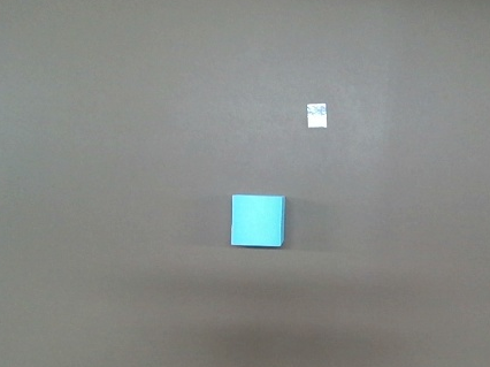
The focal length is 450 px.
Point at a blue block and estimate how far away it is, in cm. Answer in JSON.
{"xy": [257, 219], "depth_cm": 54.3}
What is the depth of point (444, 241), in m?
0.59
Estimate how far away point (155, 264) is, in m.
0.60
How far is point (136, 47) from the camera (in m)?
0.56
